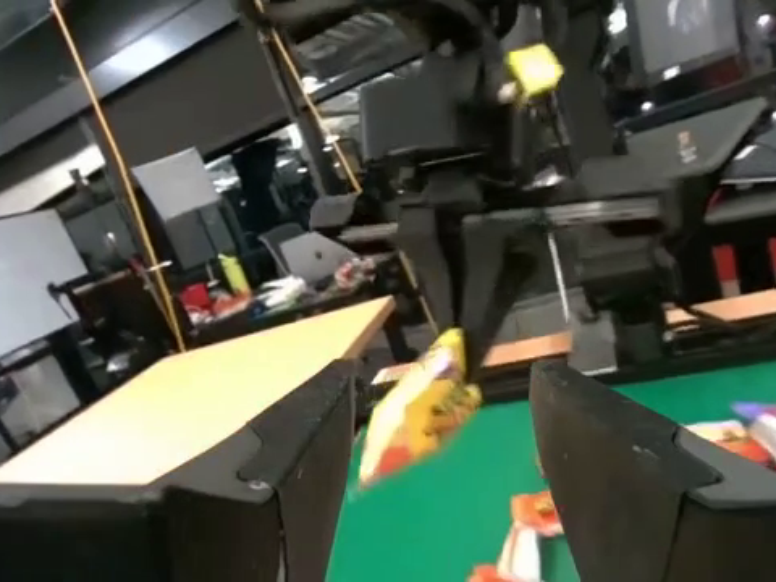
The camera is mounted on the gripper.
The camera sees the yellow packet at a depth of 23.2 centimeters.
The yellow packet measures 3.3 centimeters across.
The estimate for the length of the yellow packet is 6.6 centimeters.
